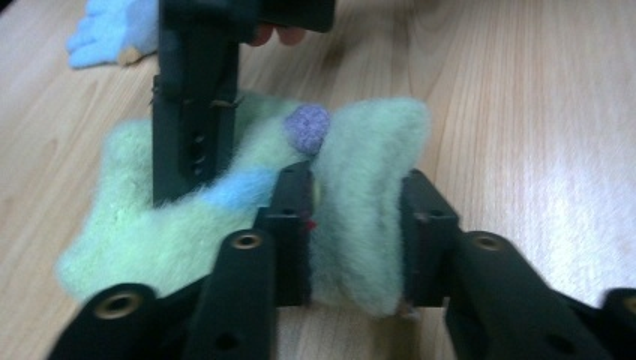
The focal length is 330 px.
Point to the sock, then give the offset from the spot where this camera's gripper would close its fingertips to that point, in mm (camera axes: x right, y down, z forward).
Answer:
[360,203], offset (1, -2, -30)

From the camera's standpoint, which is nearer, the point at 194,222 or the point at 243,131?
the point at 194,222

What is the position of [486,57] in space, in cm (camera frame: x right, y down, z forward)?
(7.3, -5.3, 14.0)

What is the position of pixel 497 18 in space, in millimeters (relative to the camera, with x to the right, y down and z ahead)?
(83, -74, 149)

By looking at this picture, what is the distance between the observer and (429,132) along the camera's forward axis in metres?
0.130

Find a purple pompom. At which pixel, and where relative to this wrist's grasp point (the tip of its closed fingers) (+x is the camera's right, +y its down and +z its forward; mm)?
(308, 128), offset (-13, -24, -11)

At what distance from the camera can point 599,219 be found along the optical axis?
0.323ft

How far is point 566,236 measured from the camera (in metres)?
0.099

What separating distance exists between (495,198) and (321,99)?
0.087 m

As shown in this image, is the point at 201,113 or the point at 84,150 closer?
the point at 201,113

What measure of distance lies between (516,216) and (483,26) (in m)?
0.095

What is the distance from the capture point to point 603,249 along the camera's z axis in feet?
0.309

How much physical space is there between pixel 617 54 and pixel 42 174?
291mm

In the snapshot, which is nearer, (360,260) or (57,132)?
(360,260)

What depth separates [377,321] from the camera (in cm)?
10.2

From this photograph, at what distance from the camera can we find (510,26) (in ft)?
0.474

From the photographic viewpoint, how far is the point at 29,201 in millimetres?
185

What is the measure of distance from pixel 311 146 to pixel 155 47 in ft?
0.559

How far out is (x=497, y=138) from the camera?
121 mm
